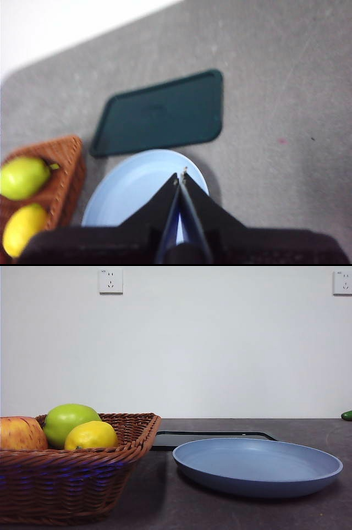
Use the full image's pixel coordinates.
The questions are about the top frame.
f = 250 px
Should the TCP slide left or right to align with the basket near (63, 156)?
Going by the photo, left.
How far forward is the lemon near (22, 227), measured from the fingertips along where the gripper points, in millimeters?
Something like 197 mm.
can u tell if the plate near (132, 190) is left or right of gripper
Left.
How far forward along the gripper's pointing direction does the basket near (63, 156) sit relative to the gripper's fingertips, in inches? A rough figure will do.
13 in ahead.
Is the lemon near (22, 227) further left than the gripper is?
Yes.
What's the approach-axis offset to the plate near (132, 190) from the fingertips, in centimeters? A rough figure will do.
Approximately 24 cm.
